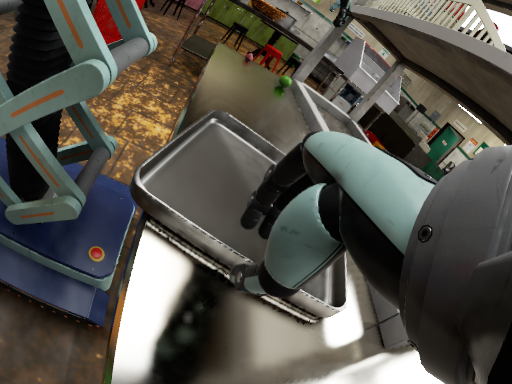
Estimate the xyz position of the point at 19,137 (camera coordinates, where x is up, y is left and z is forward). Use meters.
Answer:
(0.103, 0.447, 0.337)

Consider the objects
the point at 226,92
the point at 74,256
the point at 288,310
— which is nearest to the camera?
the point at 288,310

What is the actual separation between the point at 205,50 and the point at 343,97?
290.1cm

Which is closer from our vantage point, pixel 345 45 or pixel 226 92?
pixel 226 92

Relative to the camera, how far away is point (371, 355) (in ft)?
0.702

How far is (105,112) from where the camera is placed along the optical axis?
4.169 ft

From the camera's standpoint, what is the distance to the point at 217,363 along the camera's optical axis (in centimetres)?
14.0

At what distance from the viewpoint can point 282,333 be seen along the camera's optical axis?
18.4 centimetres

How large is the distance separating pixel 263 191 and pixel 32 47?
0.450 m

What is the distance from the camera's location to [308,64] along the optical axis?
29.35 inches

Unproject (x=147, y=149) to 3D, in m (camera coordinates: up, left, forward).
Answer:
(0.227, 0.579, 1.288)

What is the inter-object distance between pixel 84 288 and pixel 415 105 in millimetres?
9697

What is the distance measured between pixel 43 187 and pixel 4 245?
0.748 ft

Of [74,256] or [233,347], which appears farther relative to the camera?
[74,256]

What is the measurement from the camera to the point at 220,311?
17.0cm

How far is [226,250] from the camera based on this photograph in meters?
0.186

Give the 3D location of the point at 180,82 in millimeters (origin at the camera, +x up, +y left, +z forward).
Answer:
(948, 654, 2042)

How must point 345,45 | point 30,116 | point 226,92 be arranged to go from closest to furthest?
point 30,116 → point 226,92 → point 345,45

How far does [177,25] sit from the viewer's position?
3.419 m

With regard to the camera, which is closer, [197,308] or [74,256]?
[197,308]

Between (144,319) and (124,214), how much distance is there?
706mm

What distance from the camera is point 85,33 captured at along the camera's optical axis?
249mm

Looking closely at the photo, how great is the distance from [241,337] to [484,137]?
28.059 feet
